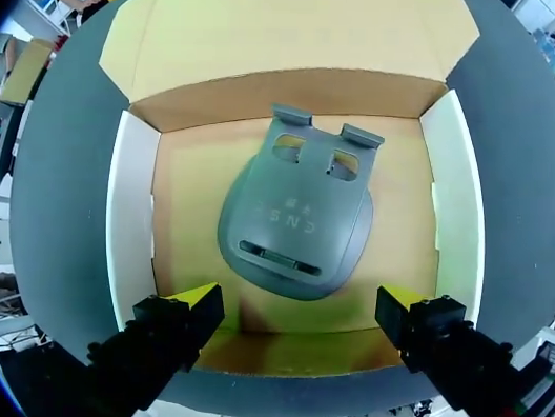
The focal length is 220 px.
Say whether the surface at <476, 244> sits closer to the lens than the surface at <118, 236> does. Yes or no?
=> yes
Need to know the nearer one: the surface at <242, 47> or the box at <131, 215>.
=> the surface at <242, 47>
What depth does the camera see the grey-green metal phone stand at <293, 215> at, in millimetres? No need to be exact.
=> 102 millimetres
